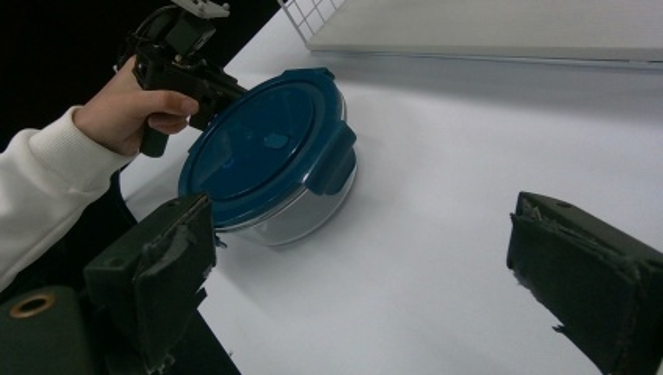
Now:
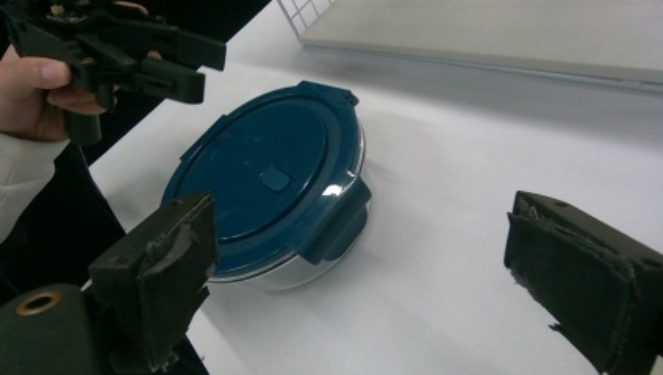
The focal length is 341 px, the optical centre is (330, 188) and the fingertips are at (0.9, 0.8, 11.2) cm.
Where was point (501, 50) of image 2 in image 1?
[501, 42]
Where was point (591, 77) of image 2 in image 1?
[596, 60]
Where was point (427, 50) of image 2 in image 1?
[430, 47]
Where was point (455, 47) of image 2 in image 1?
[456, 42]
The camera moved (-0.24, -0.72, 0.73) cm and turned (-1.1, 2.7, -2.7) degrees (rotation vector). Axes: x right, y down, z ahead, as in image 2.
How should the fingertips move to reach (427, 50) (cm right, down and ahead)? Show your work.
In image 1: (430, 47)
Lens distortion: small
Without the rotation = (430, 47) rotated by (1.1, -2.7, 2.7) degrees = (420, 46)
Parallax in x = 420 - 427 = -7 px, too small to triangulate
Depth ≈ 29.9 cm
Right of the camera = (x - centre x) · depth / focal length = (427 - 330) · 29.9 / 341 = 8.5 cm
Down from the camera = (y - centre y) · depth / focal length = (50 - 188) · 29.9 / 341 = -12.1 cm
Offset = (right, down, depth) - fingertips = (8.5, -12.1, 29.9) - (0.9, 0.8, 11.2) = (7.6, -12.9, 18.7) cm
Between the fingers? no
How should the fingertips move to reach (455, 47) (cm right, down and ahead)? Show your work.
In image 1: (456, 42)
Lens distortion: small
Without the rotation = (456, 42) rotated by (1.1, -2.7, 2.7) degrees = (446, 42)
Parallax in x = 446 - 455 = -9 px, too small to triangulate
Depth ≈ 28.3 cm
Right of the camera ≈ 10.5 cm
Down from the camera ≈ -11.8 cm
Offset = (right, down, depth) - fingertips = (10.5, -11.8, 28.3) - (0.9, 0.8, 11.2) = (9.6, -12.6, 17.1) cm
Between the fingers? no
